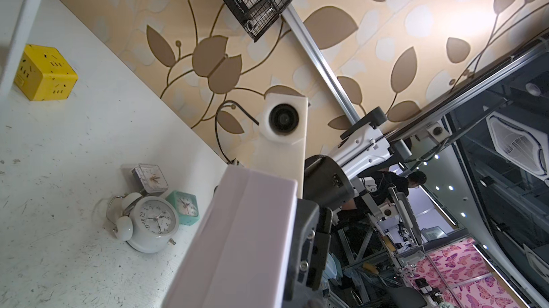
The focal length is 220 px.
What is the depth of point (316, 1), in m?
0.581
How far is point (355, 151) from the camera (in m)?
0.351
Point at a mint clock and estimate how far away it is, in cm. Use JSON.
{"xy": [183, 200], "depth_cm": 48.4}
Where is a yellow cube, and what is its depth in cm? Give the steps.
Position in the image: (44, 79)
Edge pixels: (39, 100), (55, 48)
Size in the image = sqrt((55 - 39)^2 + (100 - 48)^2) = 54 px
Actual size: about 8.7 cm
Depth = focal length * actual size / size in the image = 220 * 8.7 / 54 = 35.4 cm
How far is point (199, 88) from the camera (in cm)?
72.5
